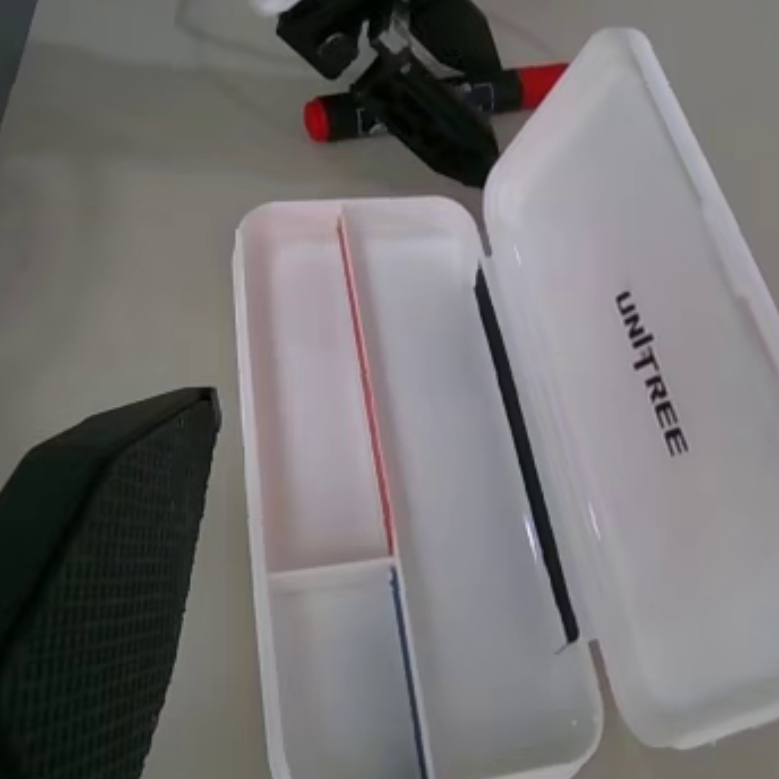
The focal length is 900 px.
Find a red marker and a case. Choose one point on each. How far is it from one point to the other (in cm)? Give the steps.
Red marker: pixel (334, 116), depth ≈ 34.6 cm
Case: pixel (540, 444), depth ≈ 28.3 cm
Difference in the image plane ≈ 14.0 cm
Depth difference = 34.6 − 28.3 = 6.3 cm
Straight-line distance = √(difference in the image plane² + depth difference²) = √(14.0² + 6.3²) = 15.4 cm
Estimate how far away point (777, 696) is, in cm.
18.9
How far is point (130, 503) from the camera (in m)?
0.08
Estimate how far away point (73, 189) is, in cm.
32.8
